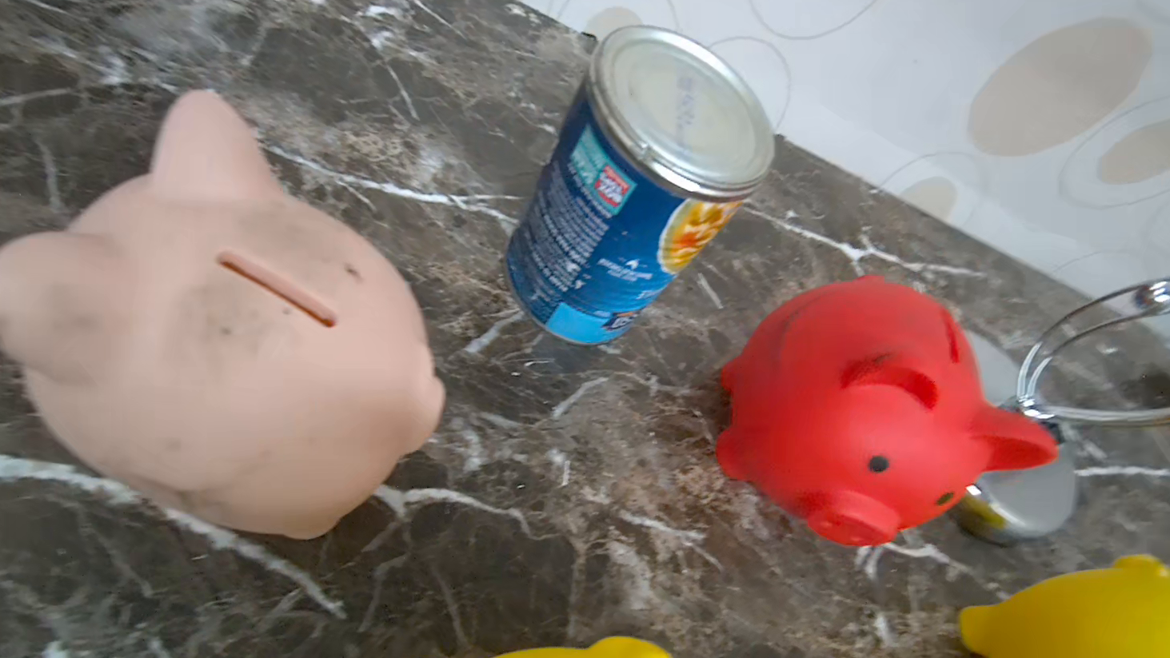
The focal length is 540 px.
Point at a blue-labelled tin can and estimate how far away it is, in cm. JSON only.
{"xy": [665, 143], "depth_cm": 20.3}
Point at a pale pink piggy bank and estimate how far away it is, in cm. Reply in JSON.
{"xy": [212, 330], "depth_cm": 13.1}
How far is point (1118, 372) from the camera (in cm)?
49.1
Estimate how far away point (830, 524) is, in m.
0.241
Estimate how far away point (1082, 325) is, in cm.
50.1
